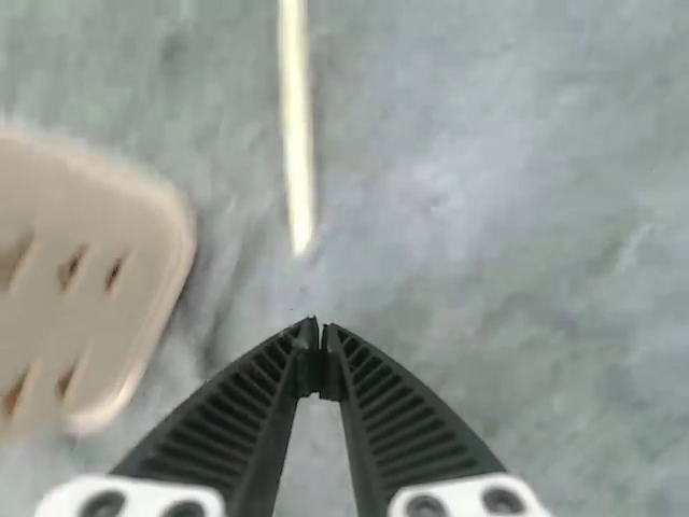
viewer distance to the loose chopstick located at x=296, y=129	15 cm
depth of point x=71, y=27	16 cm
point x=440, y=200 distance from lens	14 cm
